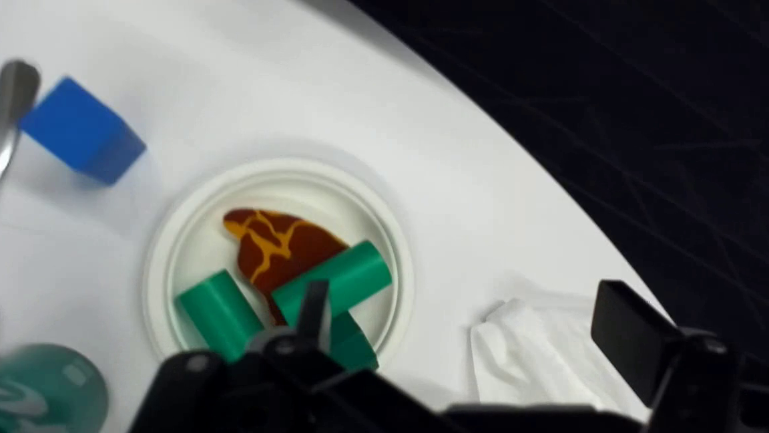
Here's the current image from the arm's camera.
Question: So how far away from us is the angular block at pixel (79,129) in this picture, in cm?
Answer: 20.3 cm.

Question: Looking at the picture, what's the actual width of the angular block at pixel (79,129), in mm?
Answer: 29 mm.

